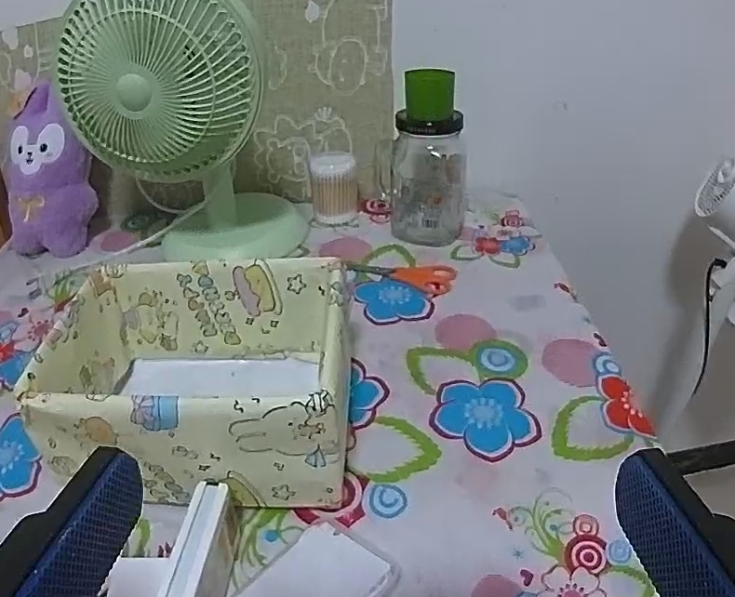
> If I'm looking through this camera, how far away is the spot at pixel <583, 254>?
It's 0.81 m away.
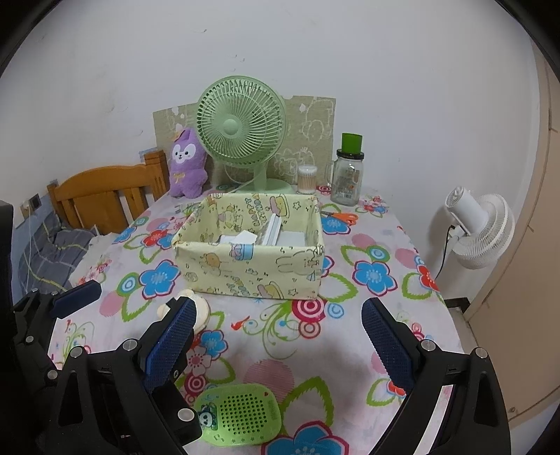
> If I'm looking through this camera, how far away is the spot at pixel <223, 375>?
It's 0.21 m away.
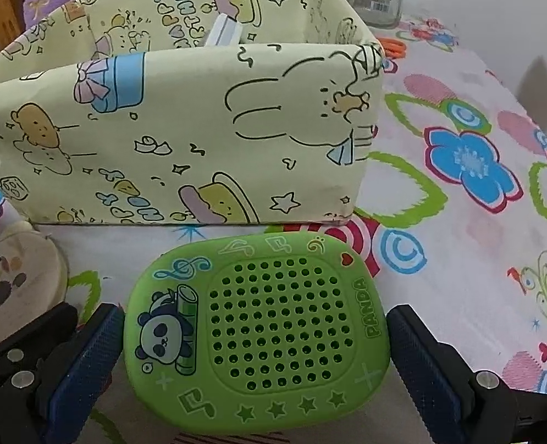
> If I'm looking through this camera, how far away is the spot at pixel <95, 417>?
It's 0.11 m away.
